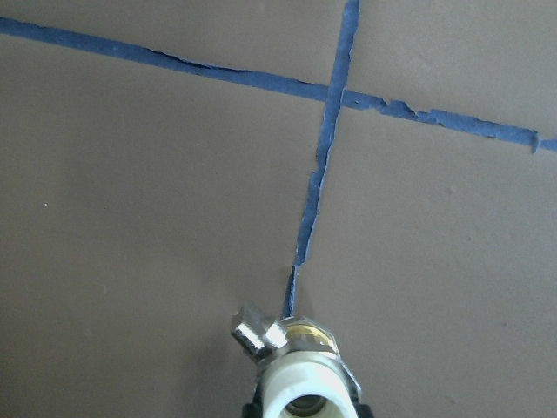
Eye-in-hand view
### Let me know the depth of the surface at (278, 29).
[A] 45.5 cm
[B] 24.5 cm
[B]

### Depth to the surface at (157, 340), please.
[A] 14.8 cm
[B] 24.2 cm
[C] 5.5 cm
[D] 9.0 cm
[B]

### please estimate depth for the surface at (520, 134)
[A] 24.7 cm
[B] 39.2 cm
[A]

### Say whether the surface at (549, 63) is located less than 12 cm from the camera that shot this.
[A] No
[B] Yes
[A]

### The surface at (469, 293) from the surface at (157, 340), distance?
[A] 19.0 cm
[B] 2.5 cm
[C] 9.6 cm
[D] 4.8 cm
[A]

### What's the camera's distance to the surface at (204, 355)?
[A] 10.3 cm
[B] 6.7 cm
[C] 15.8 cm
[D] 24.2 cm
[D]

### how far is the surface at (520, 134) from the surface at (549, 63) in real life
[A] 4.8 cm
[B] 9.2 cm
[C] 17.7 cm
[A]

